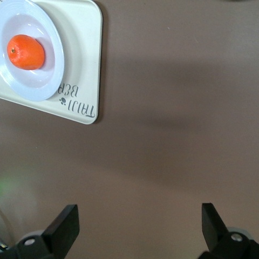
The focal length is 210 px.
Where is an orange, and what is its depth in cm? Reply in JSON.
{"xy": [26, 52], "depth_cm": 45.1}
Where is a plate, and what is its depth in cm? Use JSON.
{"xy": [48, 81], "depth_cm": 51.3}
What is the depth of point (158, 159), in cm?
47.6
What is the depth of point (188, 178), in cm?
46.4
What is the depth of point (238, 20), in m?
0.337
